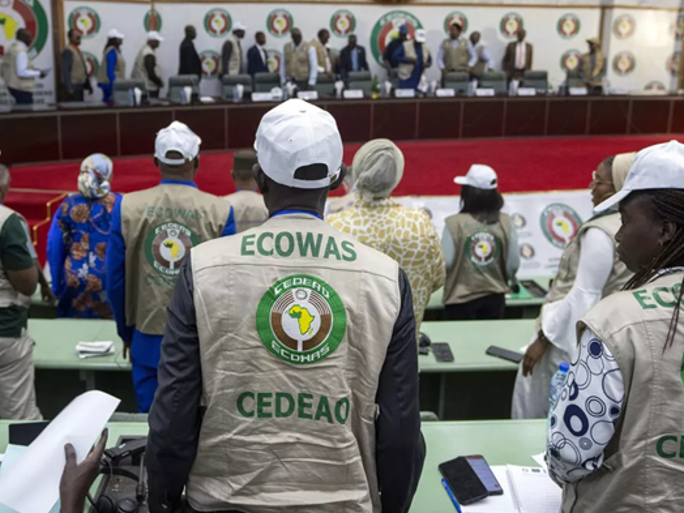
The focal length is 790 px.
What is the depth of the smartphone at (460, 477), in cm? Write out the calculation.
Edges: (450, 459), (475, 502)
True span across the view ≈ 13.2 cm
Apparent span = sqrt((475 - 450)^2 + (502 - 459)^2) = 50 px
Distance from the camera = focal length * true span / apparent span = 790 * 13.2 / 50 = 208.6 cm
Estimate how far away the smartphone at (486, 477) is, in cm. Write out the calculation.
Edges: (472, 455), (499, 494)
True span across the view ≈ 13.0 cm
Apparent span = sqrt((499 - 472)^2 + (494 - 455)^2) = 47 px
Distance from the camera = focal length * true span / apparent span = 790 * 13.0 / 47 = 218.5 cm
